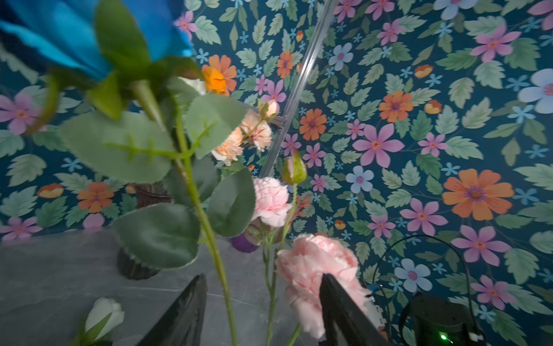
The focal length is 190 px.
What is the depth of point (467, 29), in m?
0.494
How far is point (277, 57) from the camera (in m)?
0.679
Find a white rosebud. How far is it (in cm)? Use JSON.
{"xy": [106, 306], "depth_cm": 32.9}
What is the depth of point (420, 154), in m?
0.557
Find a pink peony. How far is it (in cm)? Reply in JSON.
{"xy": [317, 255], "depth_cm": 15.8}
